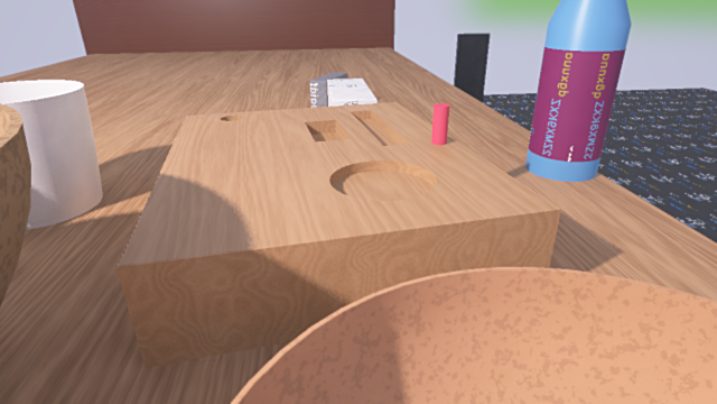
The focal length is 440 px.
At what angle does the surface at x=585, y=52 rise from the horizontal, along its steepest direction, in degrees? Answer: 89
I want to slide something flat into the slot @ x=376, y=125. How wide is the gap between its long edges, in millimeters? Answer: 16
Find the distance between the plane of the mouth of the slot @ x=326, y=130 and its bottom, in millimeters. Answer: 9
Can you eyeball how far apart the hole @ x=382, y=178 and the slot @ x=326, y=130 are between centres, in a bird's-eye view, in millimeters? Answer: 92
